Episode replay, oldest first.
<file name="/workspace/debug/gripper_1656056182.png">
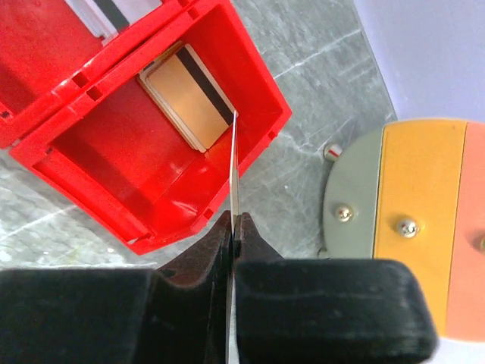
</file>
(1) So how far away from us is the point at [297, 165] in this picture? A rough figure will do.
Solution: approx. 40 cm
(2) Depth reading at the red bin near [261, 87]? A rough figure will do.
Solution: approx. 26 cm
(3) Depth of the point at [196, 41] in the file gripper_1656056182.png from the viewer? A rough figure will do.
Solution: approx. 26 cm
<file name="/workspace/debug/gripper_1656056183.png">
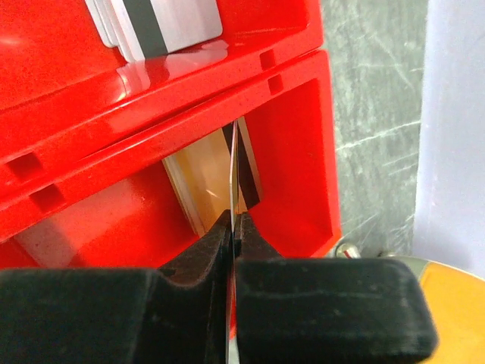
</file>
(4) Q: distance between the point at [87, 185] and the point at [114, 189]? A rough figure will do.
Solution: approx. 9 cm
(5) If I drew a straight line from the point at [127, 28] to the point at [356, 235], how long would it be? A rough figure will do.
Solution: approx. 34 cm
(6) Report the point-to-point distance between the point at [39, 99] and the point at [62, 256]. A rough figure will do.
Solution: approx. 8 cm
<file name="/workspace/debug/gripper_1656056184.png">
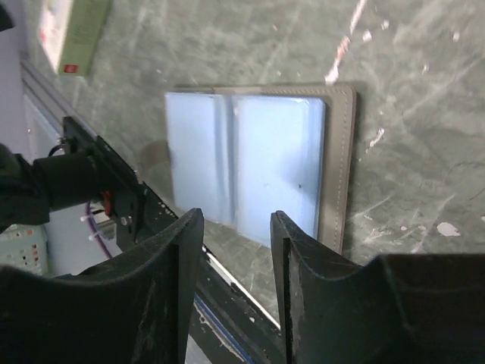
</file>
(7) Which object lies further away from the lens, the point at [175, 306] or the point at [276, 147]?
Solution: the point at [276, 147]
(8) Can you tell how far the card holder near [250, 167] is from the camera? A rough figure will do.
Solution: approx. 19 cm
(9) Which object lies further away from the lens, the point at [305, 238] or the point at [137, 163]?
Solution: the point at [137, 163]
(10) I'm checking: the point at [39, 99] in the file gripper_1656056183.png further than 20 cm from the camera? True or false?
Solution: false
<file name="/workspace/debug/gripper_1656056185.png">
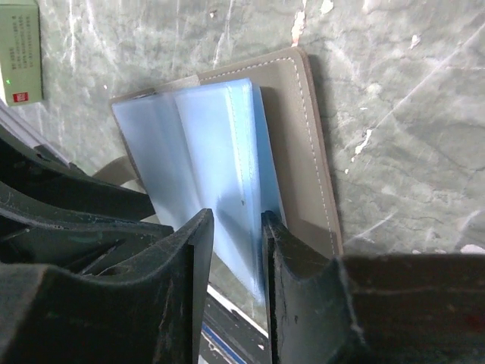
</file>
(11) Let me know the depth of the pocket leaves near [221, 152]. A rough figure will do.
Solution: approx. 14 cm
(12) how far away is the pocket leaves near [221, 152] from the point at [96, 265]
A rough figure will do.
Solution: approx. 10 cm
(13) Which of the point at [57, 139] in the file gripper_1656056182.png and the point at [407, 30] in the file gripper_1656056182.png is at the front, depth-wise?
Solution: the point at [57, 139] in the file gripper_1656056182.png
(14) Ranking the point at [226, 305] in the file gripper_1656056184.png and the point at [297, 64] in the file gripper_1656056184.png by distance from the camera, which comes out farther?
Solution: the point at [226, 305] in the file gripper_1656056184.png
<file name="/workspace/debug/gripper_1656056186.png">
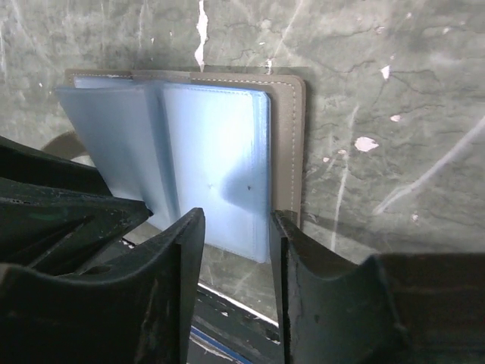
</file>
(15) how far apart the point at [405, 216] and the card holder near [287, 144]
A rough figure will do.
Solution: approx. 6 cm
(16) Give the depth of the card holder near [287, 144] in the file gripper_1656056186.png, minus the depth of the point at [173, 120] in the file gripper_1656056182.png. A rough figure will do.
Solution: -14 cm
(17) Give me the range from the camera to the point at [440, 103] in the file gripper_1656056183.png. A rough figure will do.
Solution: approx. 38 cm
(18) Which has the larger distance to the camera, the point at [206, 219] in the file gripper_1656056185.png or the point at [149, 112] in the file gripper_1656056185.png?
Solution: the point at [149, 112] in the file gripper_1656056185.png
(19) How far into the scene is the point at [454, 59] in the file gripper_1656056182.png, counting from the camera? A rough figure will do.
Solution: approx. 43 cm
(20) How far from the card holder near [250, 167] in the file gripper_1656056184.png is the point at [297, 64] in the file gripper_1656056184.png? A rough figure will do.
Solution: approx. 7 cm
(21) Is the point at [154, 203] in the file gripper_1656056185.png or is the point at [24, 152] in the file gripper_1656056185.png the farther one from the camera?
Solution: the point at [154, 203] in the file gripper_1656056185.png
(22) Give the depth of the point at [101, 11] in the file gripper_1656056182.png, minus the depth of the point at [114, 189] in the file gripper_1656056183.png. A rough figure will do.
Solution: 5 cm
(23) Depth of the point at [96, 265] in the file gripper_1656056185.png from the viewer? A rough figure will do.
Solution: approx. 17 cm
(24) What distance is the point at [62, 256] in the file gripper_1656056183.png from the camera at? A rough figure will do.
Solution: approx. 16 cm
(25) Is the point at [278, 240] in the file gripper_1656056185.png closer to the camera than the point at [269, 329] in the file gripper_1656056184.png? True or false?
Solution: true
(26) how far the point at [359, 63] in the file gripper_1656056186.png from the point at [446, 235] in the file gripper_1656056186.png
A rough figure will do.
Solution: approx. 8 cm
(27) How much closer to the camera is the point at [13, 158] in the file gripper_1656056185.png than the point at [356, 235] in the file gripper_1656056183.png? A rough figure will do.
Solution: 21 cm
